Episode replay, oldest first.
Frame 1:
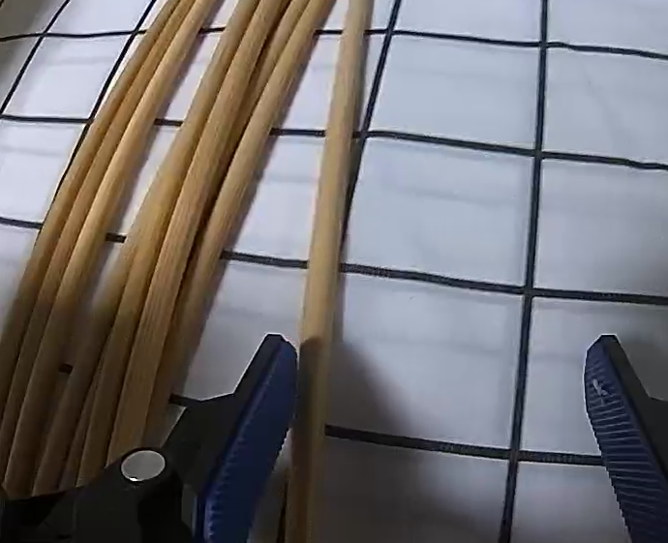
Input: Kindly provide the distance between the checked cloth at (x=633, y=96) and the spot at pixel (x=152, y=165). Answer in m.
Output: 0.141
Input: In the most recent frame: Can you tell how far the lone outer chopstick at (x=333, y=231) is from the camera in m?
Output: 0.149
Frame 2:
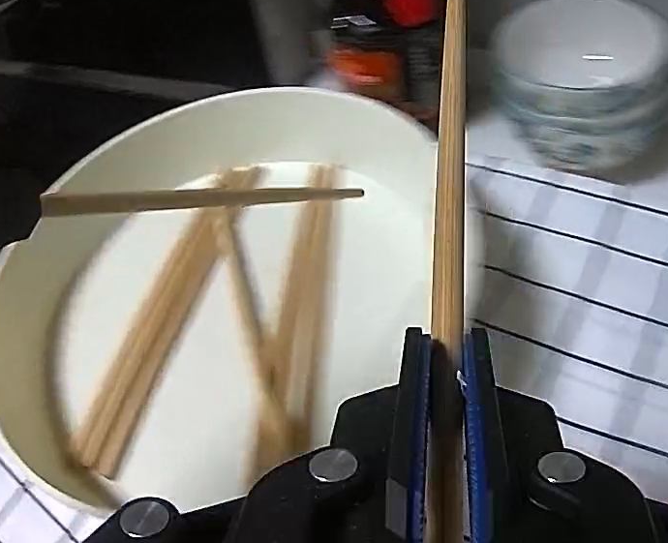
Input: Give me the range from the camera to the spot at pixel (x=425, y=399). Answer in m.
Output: 0.097
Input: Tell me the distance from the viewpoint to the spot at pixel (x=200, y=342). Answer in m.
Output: 0.341
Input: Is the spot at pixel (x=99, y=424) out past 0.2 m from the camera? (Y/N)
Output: Y
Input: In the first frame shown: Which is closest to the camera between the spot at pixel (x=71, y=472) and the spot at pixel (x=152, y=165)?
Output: spot at pixel (x=71, y=472)
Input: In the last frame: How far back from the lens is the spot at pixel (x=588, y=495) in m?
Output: 0.071
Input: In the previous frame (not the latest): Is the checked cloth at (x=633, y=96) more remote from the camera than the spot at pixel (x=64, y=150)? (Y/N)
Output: N
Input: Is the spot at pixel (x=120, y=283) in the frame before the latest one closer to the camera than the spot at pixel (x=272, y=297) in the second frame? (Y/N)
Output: Y
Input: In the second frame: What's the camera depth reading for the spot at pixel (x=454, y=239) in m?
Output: 0.138
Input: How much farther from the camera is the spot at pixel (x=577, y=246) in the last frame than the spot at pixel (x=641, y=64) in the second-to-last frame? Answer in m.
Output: 0.194
